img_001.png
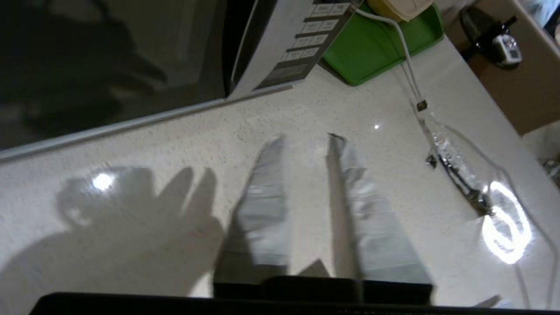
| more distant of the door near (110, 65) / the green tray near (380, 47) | The green tray |
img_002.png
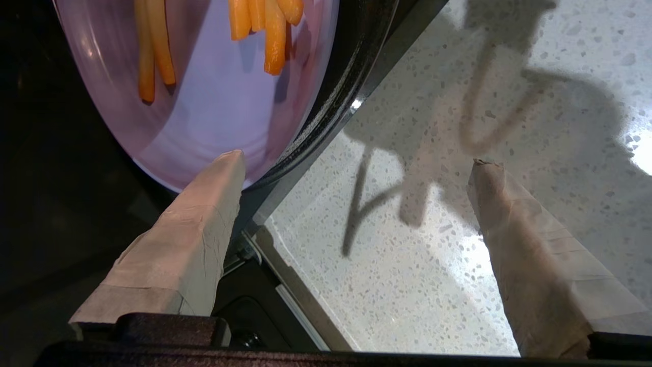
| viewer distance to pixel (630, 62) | 132 millimetres |
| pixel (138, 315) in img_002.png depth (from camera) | 63 millimetres |
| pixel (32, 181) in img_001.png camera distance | 244 millimetres |
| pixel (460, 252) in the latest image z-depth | 193 millimetres |
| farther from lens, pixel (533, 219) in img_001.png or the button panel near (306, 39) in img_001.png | Pixel (533, 219) in img_001.png |
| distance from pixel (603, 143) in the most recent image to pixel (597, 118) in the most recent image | 12 millimetres |
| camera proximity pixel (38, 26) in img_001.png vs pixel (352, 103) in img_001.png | Pixel (38, 26) in img_001.png |
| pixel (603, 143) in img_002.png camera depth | 142 millimetres |
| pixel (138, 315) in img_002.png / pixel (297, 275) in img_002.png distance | 221 millimetres |
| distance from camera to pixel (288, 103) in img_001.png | 384 millimetres |
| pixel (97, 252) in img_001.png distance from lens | 241 millimetres |
